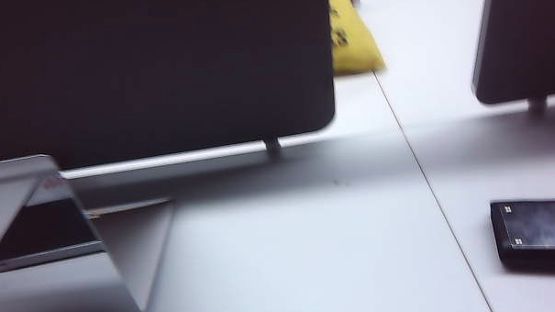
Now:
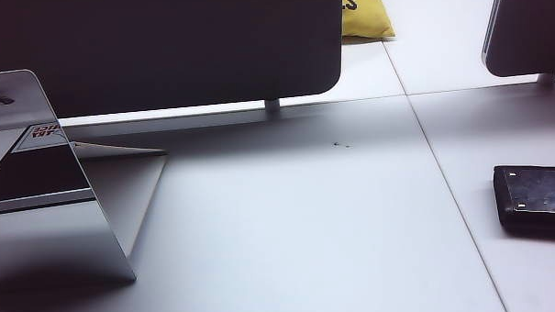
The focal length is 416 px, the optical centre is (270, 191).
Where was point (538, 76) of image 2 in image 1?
[528, 102]
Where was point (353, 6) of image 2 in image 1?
[344, 43]
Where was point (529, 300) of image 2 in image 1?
out of view
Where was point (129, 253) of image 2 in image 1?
[144, 305]
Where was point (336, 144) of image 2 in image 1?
[335, 183]
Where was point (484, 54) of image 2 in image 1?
[474, 84]
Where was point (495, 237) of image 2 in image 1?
[496, 273]
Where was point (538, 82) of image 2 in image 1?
[529, 109]
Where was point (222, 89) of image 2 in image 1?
[223, 135]
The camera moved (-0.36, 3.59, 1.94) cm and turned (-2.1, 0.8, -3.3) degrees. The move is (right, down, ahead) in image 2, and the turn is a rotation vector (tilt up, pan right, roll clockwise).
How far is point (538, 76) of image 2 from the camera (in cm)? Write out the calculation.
In image 1: (528, 102)
Lens distortion: small
Corrected for the turn = (528, 102) rotated by (2.1, -0.8, 3.3) degrees = (527, 102)
Parallax in y = 102 − 76 = 26 px
Pixels from centre = 102 − 191 = -89 px
Depth = (focal length × move down − pixels from centre × move ahead) / parallax = (416 × 3.59 − (-89) × 1.94) / 26 = (1493.44 − (-172.66)) / 26 = 1666.1 / 26 = 64.1 cm
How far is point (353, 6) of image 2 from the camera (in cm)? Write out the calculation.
In image 1: (344, 43)
Lens distortion: small
Corrected for the turn = (344, 43) rotated by (2.1, -0.8, 3.3) degrees = (348, 30)
Parallax in y = 30 − 6 = 24 px
Pixels from centre = 30 − 191 = -161 px
Depth = (focal length × move down − pixels from centre × move ahead) / parallax = (416 × 3.59 − (-161) × 1.94) / 24 = (1493.44 − (-312.34)) / 24 = 1805.78 / 24 = 75.2 cm
